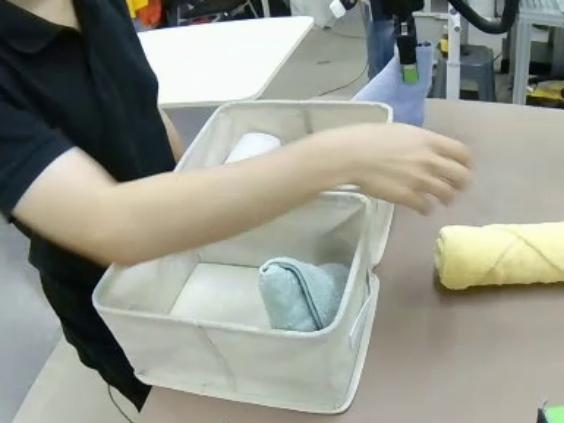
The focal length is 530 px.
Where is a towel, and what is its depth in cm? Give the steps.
Location: (302, 293)
Edge pixels: (297, 331), (305, 264)
Size in pixels = sqrt((305 - 297)**2 + (331 - 264)**2) = 67 px
True size ~ 6.5 cm
Distance from the camera = focal length * true size / size in pixels = 530 * 6.5 / 67 = 51.4 cm
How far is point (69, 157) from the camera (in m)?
0.470
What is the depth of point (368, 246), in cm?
59.3
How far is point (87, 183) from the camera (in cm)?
46.9
